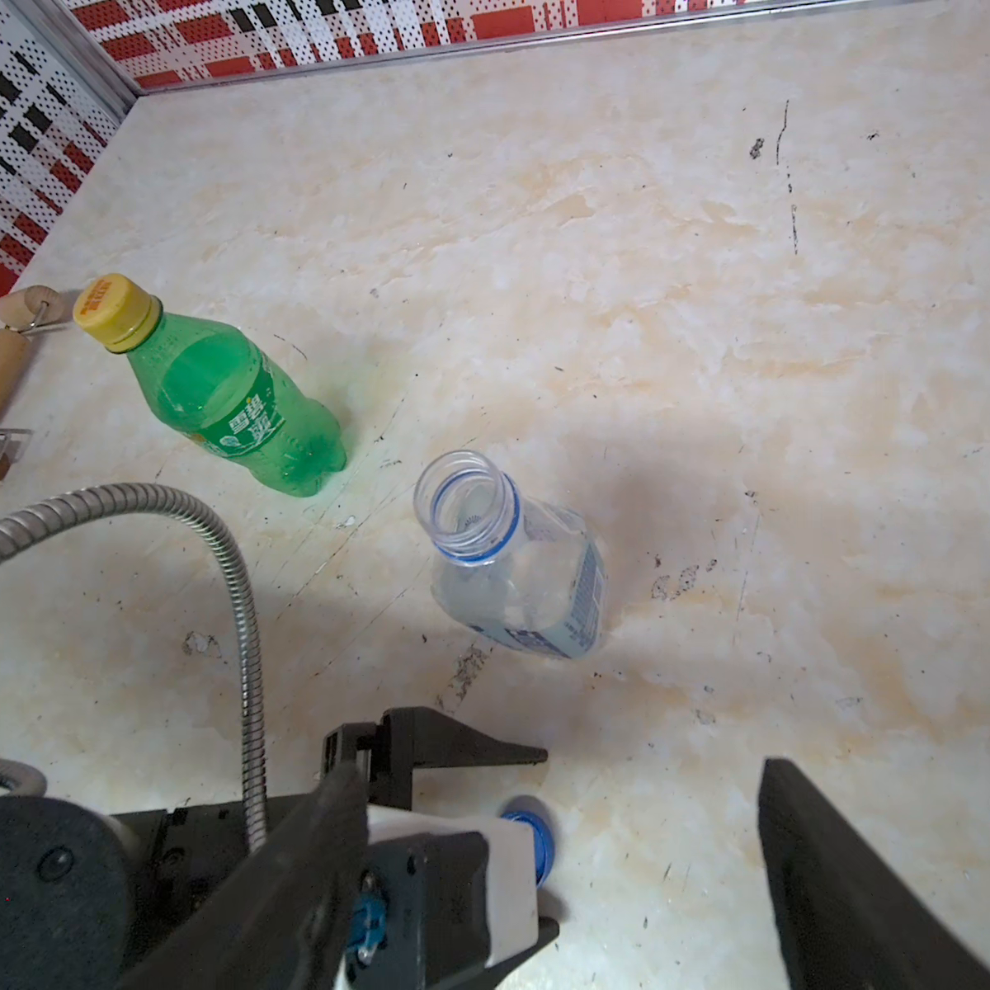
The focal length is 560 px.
Looking down the gripper's axis, the fingertips are behind the yellow cap by 19.7 cm.
Looking down the gripper's axis, the fingertips are behind the green bottle by 22.1 cm.
With respect to the fingers, the yellow cap is located on the left.
In the gripper frame, the vertical correction needed to align with the yellow cap is 4.2 cm up.
In the left-right direction, the green bottle is displaced from the claw by 18.6 cm left.
